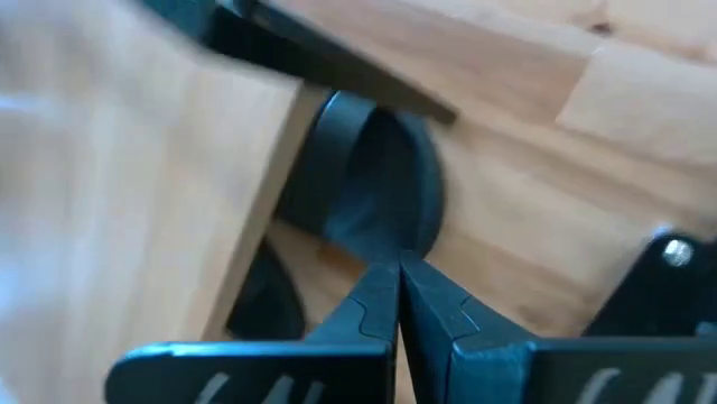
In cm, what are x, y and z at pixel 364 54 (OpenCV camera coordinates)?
(0.0, -10.1, 24.6)

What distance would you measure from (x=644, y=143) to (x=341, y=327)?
0.19 metres

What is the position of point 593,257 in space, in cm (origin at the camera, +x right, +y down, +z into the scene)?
(12.7, 3.0, 20.0)

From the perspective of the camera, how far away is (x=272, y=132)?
110 millimetres

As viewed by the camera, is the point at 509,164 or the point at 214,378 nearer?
the point at 214,378

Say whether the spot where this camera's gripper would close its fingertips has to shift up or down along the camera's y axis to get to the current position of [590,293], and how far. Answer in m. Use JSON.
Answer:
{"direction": "down", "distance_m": 0.033}

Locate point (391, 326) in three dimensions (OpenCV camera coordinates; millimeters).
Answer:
(5, 21, 63)

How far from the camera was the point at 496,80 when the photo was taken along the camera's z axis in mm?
209

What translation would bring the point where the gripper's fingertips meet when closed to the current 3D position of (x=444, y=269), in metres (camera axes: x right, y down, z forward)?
(0.043, 0.027, 0.136)

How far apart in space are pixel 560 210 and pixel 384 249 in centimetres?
10.6

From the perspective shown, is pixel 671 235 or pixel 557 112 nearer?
pixel 671 235

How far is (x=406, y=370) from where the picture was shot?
0.905 ft

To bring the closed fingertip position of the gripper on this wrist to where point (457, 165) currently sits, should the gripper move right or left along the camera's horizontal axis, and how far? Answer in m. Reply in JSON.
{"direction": "right", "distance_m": 0.048}

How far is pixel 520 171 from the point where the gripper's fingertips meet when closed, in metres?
0.14

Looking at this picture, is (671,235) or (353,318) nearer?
(353,318)

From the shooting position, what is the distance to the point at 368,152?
0.771 ft

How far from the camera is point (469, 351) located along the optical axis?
0.175 ft

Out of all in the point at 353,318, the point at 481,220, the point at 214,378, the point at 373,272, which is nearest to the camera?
the point at 214,378

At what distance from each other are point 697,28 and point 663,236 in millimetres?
95

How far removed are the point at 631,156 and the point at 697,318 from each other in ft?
0.26

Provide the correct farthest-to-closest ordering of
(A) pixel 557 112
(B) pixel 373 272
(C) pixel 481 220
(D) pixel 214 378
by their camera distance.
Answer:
1. (C) pixel 481 220
2. (A) pixel 557 112
3. (B) pixel 373 272
4. (D) pixel 214 378

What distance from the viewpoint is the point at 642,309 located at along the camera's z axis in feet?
0.56

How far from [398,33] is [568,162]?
130 mm

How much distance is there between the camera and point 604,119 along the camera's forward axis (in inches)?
7.35

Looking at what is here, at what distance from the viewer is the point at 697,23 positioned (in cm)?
16.3

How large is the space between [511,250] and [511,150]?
0.06 m

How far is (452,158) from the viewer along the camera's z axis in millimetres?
230
